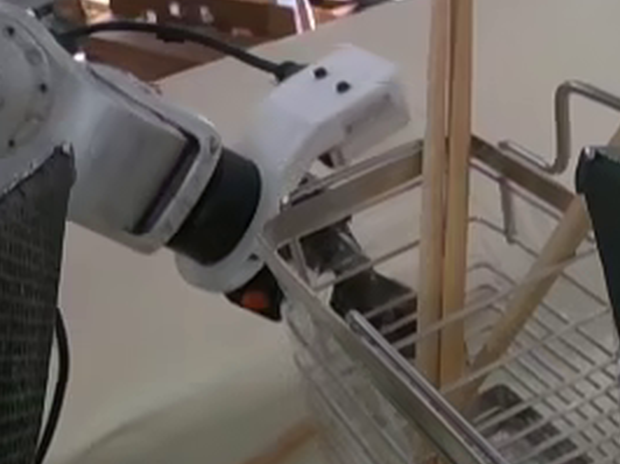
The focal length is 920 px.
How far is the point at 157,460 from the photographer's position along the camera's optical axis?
426 mm

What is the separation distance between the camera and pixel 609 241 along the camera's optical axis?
101 mm

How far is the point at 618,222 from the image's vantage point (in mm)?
99

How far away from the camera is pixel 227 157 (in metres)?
0.351

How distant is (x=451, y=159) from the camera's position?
31.6 cm

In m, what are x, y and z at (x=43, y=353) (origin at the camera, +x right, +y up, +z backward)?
(-0.026, -0.012, -0.089)

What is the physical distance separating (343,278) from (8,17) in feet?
0.483

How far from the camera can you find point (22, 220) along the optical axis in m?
0.082

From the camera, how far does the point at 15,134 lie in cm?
30.9

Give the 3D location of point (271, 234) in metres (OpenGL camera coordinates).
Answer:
(-0.013, 0.000, -0.298)

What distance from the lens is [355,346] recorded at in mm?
272

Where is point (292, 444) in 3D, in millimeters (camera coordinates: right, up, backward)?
(-9, -91, -415)

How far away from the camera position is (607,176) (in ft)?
0.328

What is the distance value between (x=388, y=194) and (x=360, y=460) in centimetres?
9.1
